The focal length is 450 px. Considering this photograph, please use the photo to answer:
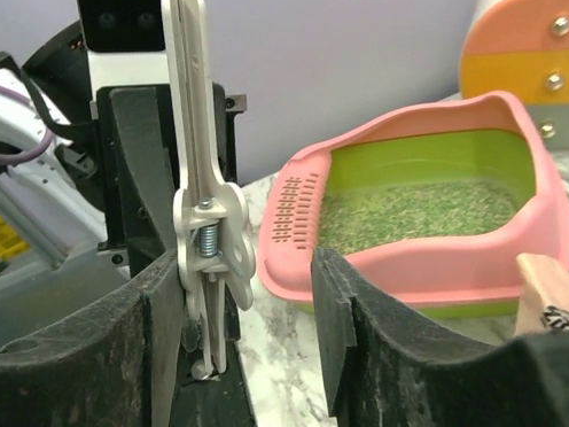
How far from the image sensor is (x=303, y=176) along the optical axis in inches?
25.99

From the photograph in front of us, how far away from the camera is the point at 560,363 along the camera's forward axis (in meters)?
0.034

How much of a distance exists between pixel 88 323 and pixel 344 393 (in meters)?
0.051

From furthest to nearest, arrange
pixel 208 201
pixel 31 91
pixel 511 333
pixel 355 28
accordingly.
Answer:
pixel 355 28 > pixel 511 333 > pixel 31 91 > pixel 208 201

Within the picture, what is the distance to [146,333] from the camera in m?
0.092

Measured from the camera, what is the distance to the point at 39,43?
2.068 feet

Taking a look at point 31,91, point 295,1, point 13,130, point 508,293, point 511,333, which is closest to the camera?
point 31,91

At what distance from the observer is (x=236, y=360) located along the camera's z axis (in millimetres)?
593

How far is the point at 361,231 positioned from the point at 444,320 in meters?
0.181

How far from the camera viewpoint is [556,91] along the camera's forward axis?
23.12 inches

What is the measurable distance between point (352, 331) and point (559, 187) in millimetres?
503

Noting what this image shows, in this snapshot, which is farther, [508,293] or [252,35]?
[252,35]

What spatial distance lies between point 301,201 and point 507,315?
0.288 meters

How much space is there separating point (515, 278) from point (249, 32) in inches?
20.36

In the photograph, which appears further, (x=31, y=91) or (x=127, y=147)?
(x=31, y=91)

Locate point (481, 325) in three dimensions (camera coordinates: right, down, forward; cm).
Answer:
(22.7, 12.9, 53.0)

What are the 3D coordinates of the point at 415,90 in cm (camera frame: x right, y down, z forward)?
(24.9, -23.4, 85.6)

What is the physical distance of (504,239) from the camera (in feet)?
1.400

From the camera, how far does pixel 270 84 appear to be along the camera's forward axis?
2.529ft

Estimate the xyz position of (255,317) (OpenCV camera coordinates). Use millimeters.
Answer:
(-41, 144, 632)

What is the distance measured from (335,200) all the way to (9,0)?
1.792 ft

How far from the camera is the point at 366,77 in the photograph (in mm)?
812

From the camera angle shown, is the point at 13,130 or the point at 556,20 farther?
the point at 556,20
